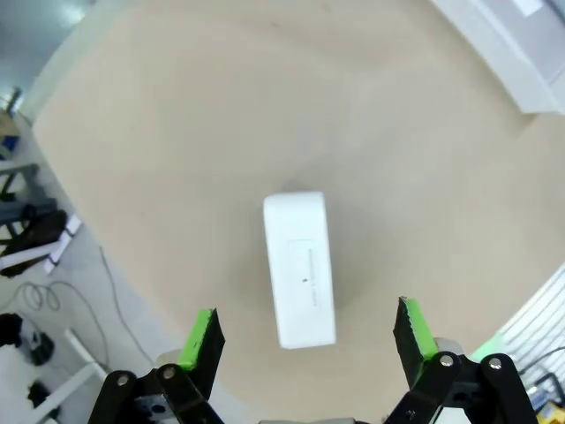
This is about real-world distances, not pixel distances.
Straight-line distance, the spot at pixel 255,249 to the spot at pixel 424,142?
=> 204 millimeters
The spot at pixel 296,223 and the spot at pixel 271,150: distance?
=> 99 millimeters
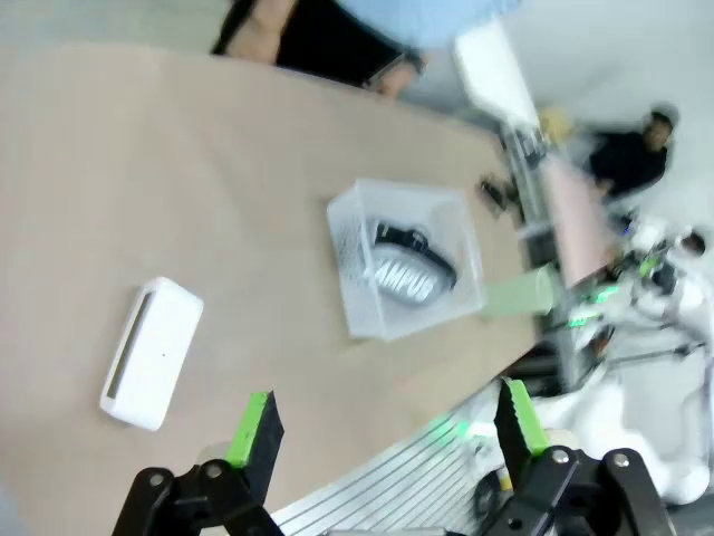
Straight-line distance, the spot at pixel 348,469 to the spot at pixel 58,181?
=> 516 millimeters
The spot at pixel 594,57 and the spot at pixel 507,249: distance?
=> 2150 millimeters
